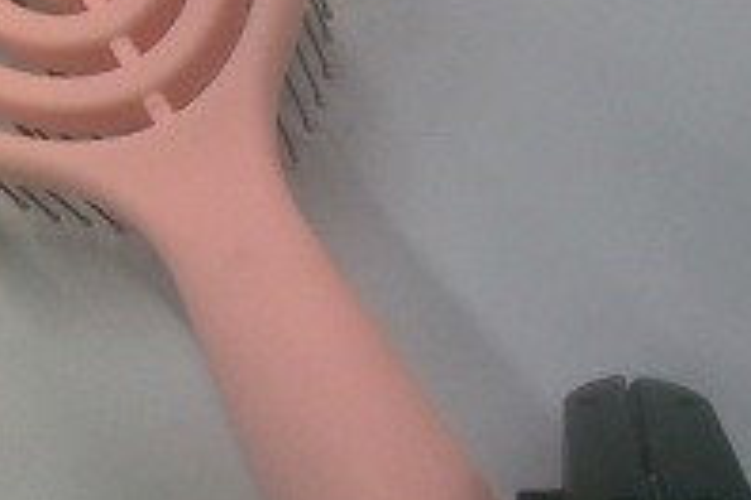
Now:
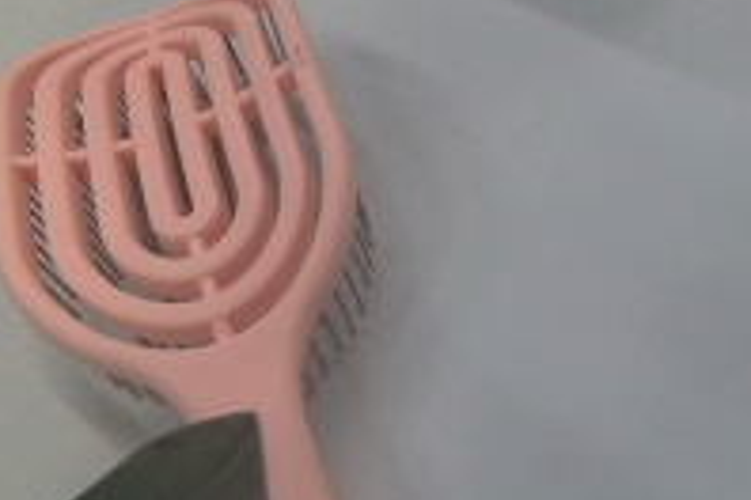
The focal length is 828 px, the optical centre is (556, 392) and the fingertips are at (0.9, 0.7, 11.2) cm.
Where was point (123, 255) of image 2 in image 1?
out of view
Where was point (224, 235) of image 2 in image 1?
out of view
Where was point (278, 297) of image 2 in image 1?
[225, 58]
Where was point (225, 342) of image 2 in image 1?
[167, 123]
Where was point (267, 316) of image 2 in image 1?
[215, 84]
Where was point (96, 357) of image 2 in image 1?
out of view
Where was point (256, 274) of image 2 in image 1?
[187, 29]
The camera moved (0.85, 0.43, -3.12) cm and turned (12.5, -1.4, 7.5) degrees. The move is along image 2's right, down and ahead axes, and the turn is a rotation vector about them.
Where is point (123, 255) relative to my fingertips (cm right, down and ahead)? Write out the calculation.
In image 1: out of view, so can't triangulate
Estimated depth ≈ 16.2 cm
Right of the camera = (x - centre x) * depth / focal length = (123 - 556) * 16.2 / 828 = -8.5 cm
Down from the camera = (y - centre y) * depth / focal length = (255 - 392) * 16.2 / 828 = -2.7 cm
From the fingertips = (right, down, depth) - fingertips = (-8.5, -2.7, 16.2) - (0.9, 0.7, 11.2) = (-9.4, -3.4, 5.0) cm
Would the fingertips close on that exact spot? no
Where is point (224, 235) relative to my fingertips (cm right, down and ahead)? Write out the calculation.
In image 1: out of view, so can't triangulate
Estimated depth ≈ 16.9 cm
Right of the camera = (x - centre x) * depth / focal length = (224 - 556) * 16.9 / 828 = -6.8 cm
Down from the camera = (y - centre y) * depth / focal length = (235 - 392) * 16.9 / 828 = -3.2 cm
From the fingertips = (right, down, depth) - fingertips = (-6.8, -3.2, 16.9) - (0.9, 0.7, 11.2) = (-7.7, -3.9, 5.7) cm
Would the fingertips close on that exact spot? no
